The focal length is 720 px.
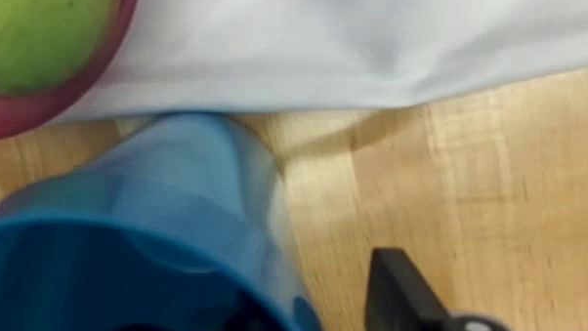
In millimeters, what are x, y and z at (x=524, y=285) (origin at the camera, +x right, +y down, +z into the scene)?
(85, 45, 278)

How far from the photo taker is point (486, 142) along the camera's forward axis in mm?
260

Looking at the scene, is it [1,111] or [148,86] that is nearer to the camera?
[1,111]

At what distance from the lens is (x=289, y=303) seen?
125 mm

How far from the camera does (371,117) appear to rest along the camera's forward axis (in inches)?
10.12

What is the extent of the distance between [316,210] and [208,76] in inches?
2.52

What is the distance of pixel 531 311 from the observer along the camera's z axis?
282 mm

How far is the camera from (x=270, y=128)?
0.26 metres

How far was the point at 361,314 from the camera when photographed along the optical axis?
0.928 ft

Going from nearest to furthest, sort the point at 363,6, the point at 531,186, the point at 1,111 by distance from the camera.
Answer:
the point at 1,111, the point at 363,6, the point at 531,186

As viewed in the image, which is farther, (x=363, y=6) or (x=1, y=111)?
(x=363, y=6)

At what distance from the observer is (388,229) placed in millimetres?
271

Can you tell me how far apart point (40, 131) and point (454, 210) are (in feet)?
0.50

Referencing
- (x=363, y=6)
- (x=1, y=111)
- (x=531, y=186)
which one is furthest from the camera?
(x=531, y=186)

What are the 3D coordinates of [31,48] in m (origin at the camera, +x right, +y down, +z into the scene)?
(-0.070, -0.031, 0.186)

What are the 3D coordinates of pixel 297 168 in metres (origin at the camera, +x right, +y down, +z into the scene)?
(0.001, 0.001, 0.263)

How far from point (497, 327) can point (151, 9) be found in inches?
6.28

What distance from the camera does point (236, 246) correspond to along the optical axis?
4.99 inches

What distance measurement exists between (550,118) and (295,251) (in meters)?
0.10

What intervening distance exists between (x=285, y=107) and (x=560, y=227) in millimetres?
108

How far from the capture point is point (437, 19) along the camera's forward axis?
0.24 metres

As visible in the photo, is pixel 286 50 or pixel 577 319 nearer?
pixel 286 50

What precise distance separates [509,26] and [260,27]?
8.0cm
